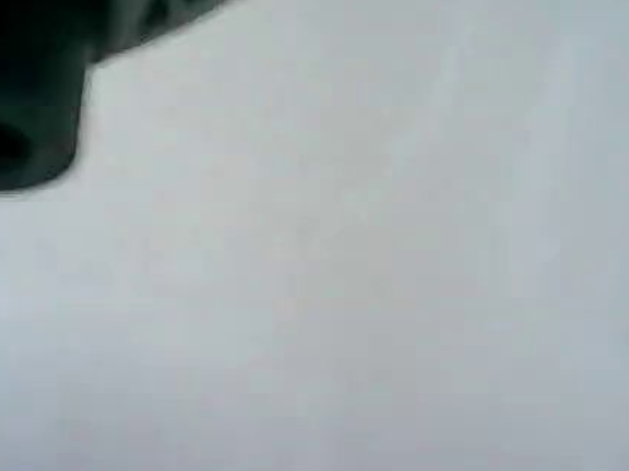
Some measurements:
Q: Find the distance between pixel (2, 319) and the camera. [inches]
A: 8.2 in, roughly.
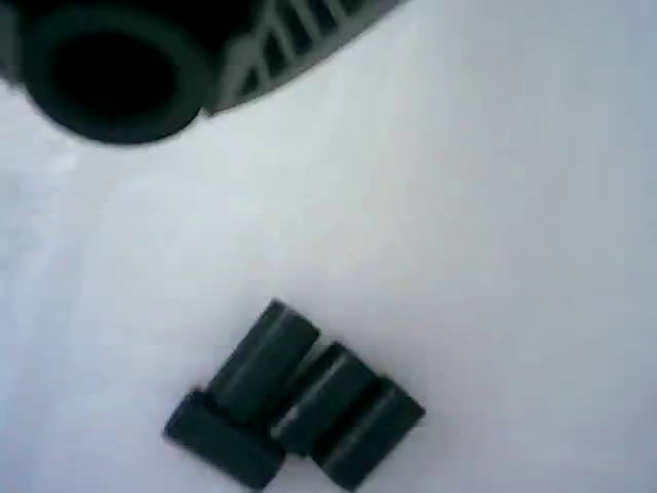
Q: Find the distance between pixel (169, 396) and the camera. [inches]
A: 11.7 in, roughly.
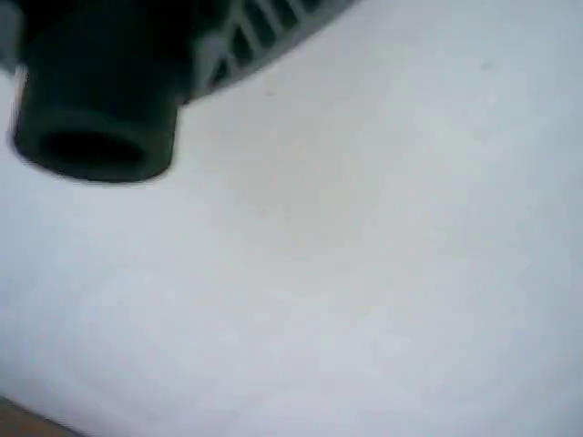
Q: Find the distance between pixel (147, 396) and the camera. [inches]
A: 8.0 in, roughly.
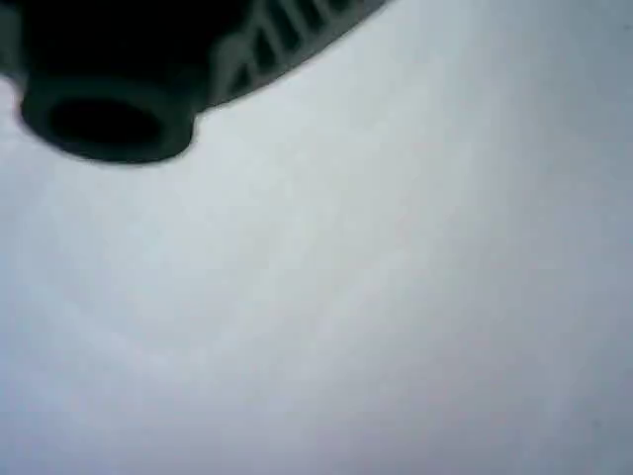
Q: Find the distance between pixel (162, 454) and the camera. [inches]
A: 10.2 in, roughly.
